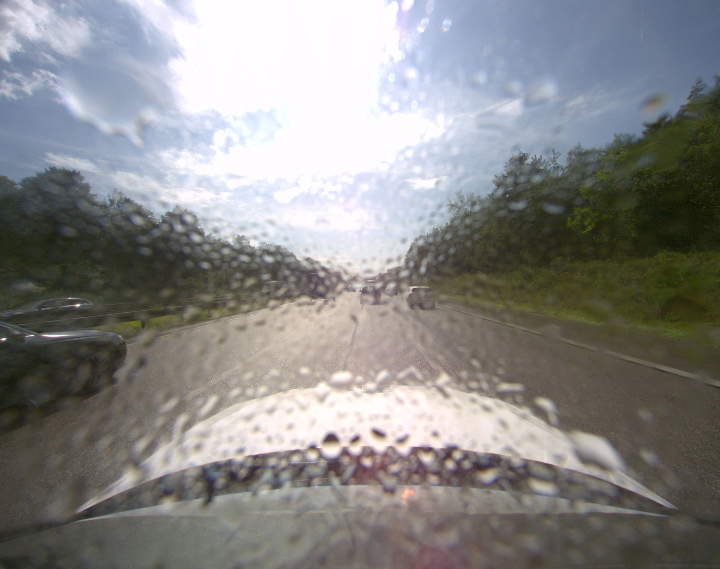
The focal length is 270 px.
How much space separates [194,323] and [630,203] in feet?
77.1

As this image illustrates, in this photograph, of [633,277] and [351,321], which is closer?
[351,321]

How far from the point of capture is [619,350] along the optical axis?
5.90 metres

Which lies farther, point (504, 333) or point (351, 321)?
point (351, 321)

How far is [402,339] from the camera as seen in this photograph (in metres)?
7.31

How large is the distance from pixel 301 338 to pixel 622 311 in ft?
46.3

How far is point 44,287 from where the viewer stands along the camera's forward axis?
93.5ft

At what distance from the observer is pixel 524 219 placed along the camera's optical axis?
25.8 m

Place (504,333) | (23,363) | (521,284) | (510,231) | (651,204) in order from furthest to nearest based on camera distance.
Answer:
1. (510,231)
2. (521,284)
3. (651,204)
4. (504,333)
5. (23,363)

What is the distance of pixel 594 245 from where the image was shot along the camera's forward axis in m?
20.4

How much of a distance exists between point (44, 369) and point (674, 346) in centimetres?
1145

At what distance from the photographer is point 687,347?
19.7 feet

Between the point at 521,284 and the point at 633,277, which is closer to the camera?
the point at 633,277

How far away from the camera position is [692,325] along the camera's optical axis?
30.3 ft

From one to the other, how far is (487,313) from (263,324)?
1059cm

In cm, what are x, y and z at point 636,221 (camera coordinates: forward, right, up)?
(1587, 1600, 356)

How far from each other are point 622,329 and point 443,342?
6.80 metres

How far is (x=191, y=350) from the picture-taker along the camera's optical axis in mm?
6464

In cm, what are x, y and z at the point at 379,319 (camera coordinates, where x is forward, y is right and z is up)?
(1193, 62, -158)

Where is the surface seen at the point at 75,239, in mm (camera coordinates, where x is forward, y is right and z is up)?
(34291, -36886, 5444)

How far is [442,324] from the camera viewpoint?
32.9 ft

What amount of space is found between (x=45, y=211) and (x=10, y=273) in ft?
40.8

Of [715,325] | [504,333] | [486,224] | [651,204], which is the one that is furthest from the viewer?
[486,224]
